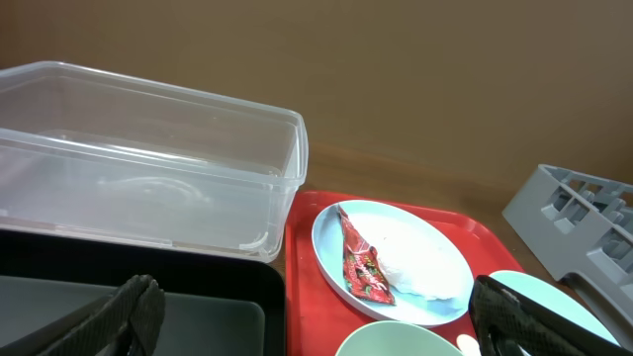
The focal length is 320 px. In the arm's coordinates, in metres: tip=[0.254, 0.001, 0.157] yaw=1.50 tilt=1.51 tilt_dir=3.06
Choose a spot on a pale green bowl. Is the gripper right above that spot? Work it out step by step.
Pale green bowl: pixel (386, 337)
Going straight down, the gripper lands: below the image
Error right in the image: about 0.094 m
Error up in the image: about 0.094 m
Image right, in the arm's axes = (cos(yaw), sin(yaw)) = (cos(1.50), sin(1.50)) = (0.071, 0.997)
Image up, in the arm's axes = (-sin(yaw), cos(yaw)) = (-0.997, 0.071)
Move = error right * image right + error up * image up = 0.094 * (0.071, 0.997) + 0.094 * (-0.997, 0.071) = (-0.087, 0.100) m
Target = tip + move = (0.254, 0.001) + (-0.087, 0.100) = (0.167, 0.101) m
Length of the move = sqrt((-0.087)^2 + 0.100^2) = 0.133 m
Lined up (within 0.02 m)? 0.133 >= 0.02, so no
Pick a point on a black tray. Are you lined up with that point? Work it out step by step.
Black tray: pixel (219, 281)
Going straight down, the gripper lands: below the image
Error right in the image: about -0.048 m
Error up in the image: about 0.129 m
Image right, in the arm's axes = (cos(yaw), sin(yaw)) = (cos(1.50), sin(1.50)) = (0.071, 0.997)
Image up, in the arm's axes = (-sin(yaw), cos(yaw)) = (-0.997, 0.071)
Move = error right * image right + error up * image up = -0.048 * (0.071, 0.997) + 0.129 * (-0.997, 0.071) = (-0.132, -0.039) m
Target = tip + move = (0.254, 0.001) + (-0.132, -0.039) = (0.122, -0.038) m
Length of the move = sqrt((-0.132)^2 + (-0.039)^2) = 0.138 m
Lined up (within 0.02 m)? 0.138 >= 0.02, so no
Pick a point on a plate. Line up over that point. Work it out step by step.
Plate: pixel (535, 288)
Going straight down, the gripper lands: below the image
Error right in the image: about 0.263 m
Error up in the image: about 0.165 m
Image right, in the arm's axes = (cos(yaw), sin(yaw)) = (cos(1.50), sin(1.50)) = (0.071, 0.997)
Image up, in the arm's axes = (-sin(yaw), cos(yaw)) = (-0.997, 0.071)
Move = error right * image right + error up * image up = 0.263 * (0.071, 0.997) + 0.165 * (-0.997, 0.071) = (-0.146, 0.274) m
Target = tip + move = (0.254, 0.001) + (-0.146, 0.274) = (0.108, 0.275) m
Length of the move = sqrt((-0.146)^2 + 0.274^2) = 0.310 m
Lined up before the move (within 0.02 m)? 0.310 >= 0.02, so no
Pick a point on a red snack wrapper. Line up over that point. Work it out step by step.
Red snack wrapper: pixel (368, 285)
Going straight down, the gripper lands: below the image
Error right in the image: about 0.093 m
Error up in the image: about 0.162 m
Image right, in the arm's axes = (cos(yaw), sin(yaw)) = (cos(1.50), sin(1.50)) = (0.071, 0.997)
Image up, in the arm's axes = (-sin(yaw), cos(yaw)) = (-0.997, 0.071)
Move = error right * image right + error up * image up = 0.093 * (0.071, 0.997) + 0.162 * (-0.997, 0.071) = (-0.155, 0.104) m
Target = tip + move = (0.254, 0.001) + (-0.155, 0.104) = (0.099, 0.105) m
Length of the move = sqrt((-0.155)^2 + 0.104^2) = 0.187 m
Lined up before the move (within 0.02 m)? 0.187 >= 0.02, so no
